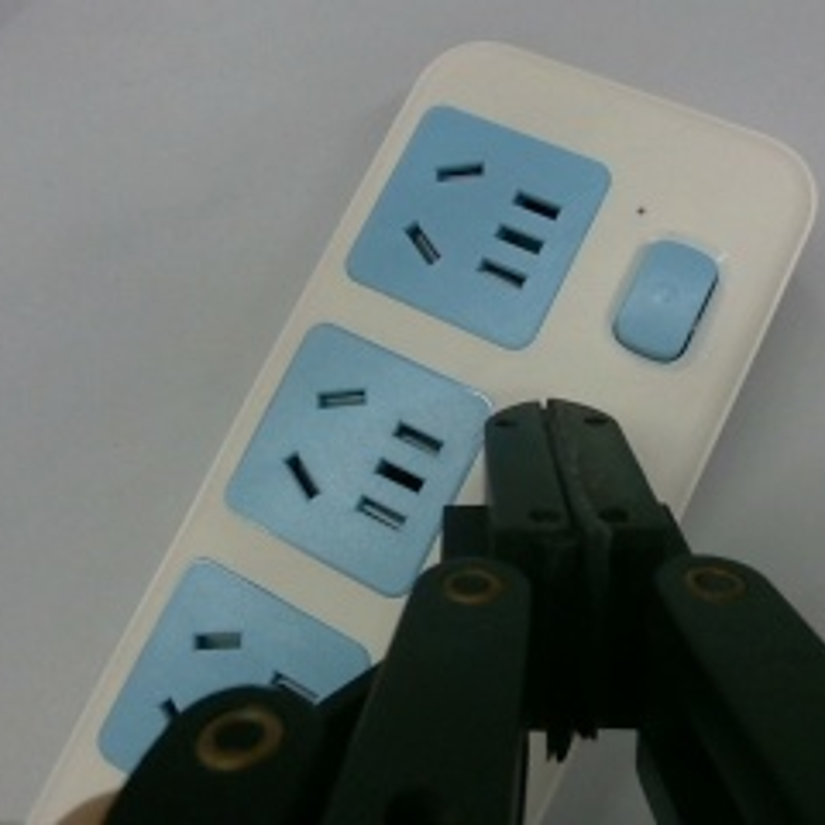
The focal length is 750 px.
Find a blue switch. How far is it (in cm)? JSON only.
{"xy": [661, 297], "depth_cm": 11.4}
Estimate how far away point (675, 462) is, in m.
0.111
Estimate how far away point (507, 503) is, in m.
0.080
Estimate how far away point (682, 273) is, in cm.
11.4
